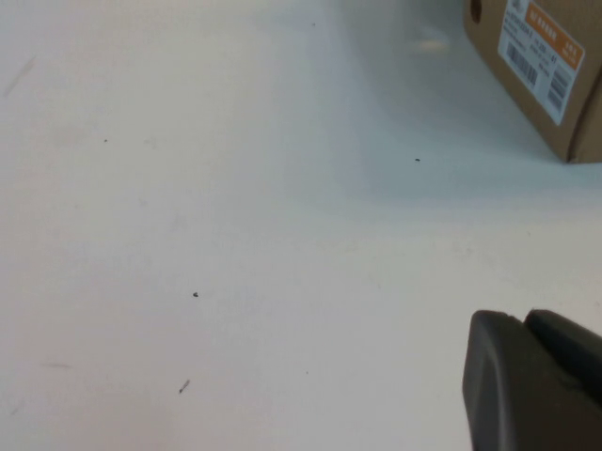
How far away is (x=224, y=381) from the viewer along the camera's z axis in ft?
0.800

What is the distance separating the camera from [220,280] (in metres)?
0.287

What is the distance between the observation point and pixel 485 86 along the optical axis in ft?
1.404

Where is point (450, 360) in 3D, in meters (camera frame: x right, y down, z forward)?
(0.067, 0.053, 0.251)

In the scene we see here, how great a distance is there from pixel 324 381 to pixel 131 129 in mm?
235

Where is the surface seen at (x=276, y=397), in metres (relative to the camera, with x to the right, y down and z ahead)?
(-0.009, 0.067, 0.238)

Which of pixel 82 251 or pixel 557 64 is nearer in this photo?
pixel 82 251

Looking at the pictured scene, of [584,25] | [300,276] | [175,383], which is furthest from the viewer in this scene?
[584,25]

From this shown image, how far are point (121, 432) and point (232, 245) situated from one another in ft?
0.368

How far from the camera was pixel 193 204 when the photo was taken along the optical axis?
33.1 cm

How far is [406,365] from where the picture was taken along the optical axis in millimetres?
249

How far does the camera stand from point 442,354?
253 mm

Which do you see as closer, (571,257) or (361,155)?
(571,257)

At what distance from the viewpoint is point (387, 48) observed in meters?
0.478

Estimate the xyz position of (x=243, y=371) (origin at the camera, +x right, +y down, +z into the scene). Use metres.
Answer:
(-0.024, 0.058, 0.247)

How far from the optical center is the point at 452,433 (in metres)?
0.226

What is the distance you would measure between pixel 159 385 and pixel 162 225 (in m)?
0.104

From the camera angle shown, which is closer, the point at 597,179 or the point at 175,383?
the point at 175,383

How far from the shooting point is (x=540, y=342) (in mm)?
96

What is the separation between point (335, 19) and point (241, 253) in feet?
1.019

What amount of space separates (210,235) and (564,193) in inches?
8.11

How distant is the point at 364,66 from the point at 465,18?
10.9cm

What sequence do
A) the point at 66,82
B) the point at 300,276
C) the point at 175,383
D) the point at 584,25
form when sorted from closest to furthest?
1. the point at 175,383
2. the point at 300,276
3. the point at 584,25
4. the point at 66,82
